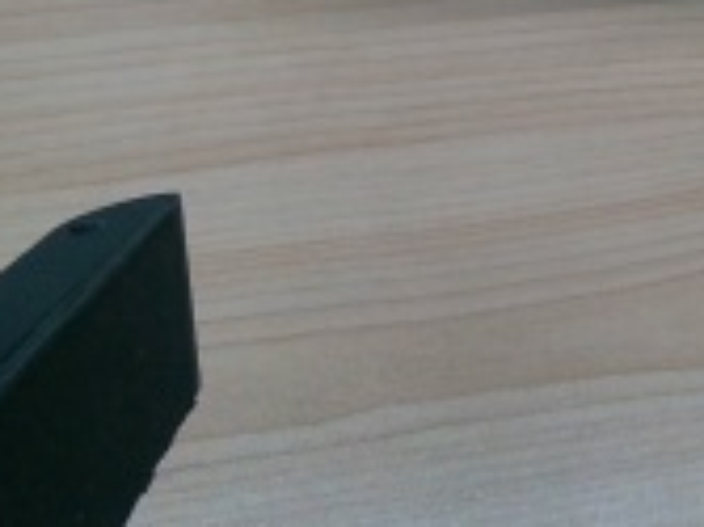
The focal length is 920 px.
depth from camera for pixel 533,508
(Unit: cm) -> 14.8 cm
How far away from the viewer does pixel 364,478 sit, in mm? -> 153 mm
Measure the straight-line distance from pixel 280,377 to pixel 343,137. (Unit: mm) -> 61 mm
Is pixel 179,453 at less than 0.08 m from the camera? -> no
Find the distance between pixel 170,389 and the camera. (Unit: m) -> 0.093 m
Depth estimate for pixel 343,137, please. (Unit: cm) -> 20.2 cm
